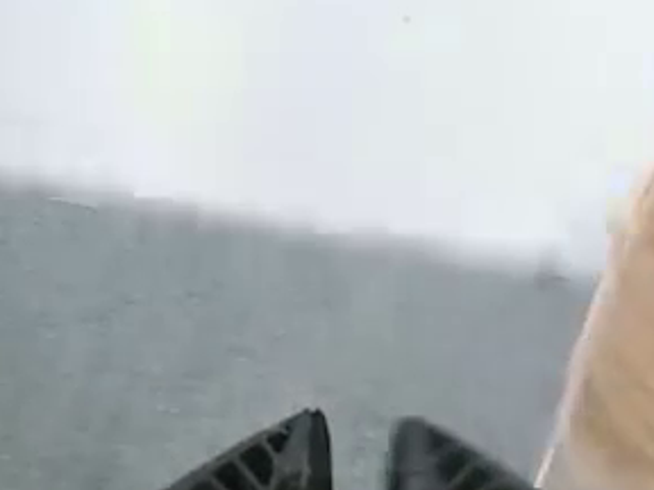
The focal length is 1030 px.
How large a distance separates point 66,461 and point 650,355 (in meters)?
0.233

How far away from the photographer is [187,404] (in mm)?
380

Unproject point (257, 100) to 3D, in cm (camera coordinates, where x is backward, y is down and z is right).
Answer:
(-53.5, -7.5, -3.6)

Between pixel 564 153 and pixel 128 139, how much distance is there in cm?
23.2

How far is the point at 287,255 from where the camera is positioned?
0.467 metres

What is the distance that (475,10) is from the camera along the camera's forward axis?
50.6cm

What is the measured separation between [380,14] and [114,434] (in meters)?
0.252

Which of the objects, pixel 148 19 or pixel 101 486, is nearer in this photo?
pixel 101 486

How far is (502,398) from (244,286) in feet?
0.390

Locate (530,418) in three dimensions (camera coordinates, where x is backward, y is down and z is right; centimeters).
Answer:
(-40.4, 6.8, 8.0)

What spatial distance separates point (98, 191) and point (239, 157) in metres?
0.095

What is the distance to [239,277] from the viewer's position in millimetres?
449

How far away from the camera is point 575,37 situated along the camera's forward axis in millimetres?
512

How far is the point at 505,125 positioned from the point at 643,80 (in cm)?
7.4

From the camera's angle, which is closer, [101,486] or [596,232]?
[101,486]

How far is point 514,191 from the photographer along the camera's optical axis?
0.559 meters

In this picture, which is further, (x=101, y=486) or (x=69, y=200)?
(x=69, y=200)

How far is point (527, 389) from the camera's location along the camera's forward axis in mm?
417

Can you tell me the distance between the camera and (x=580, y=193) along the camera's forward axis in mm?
558

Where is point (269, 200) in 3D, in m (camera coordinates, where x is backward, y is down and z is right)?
(-0.566, -0.024, -0.032)

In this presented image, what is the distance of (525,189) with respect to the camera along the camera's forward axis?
55.8 centimetres
